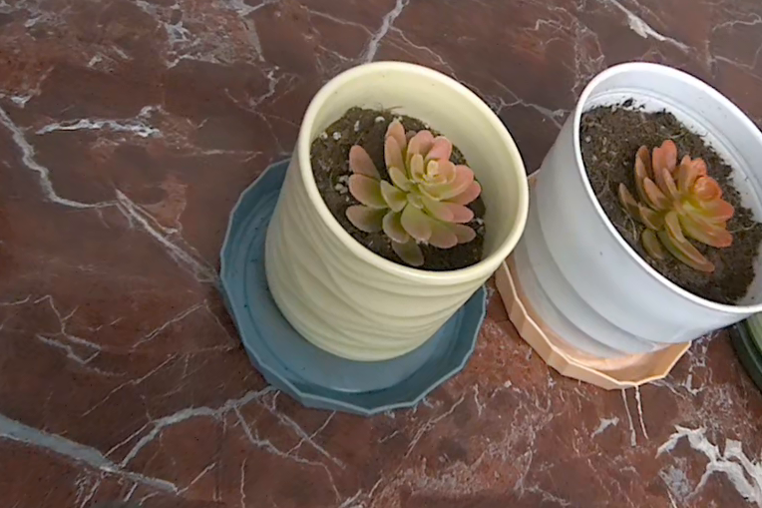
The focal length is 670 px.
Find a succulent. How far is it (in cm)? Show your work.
Location: (678, 206)
Endpoints: (639, 151), (715, 269)
Apparent size = √((715 - 639)² + (269 - 151)²) = 140 px
True size ≈ 6.8 cm
Depth = focal length · true size / apparent size = 670 · 6.8 / 140 = 32.5 cm
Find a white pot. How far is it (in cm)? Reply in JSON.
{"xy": [365, 305], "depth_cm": 27.3}
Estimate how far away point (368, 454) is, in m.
0.312
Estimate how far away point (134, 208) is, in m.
0.326
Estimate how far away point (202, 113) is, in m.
0.370
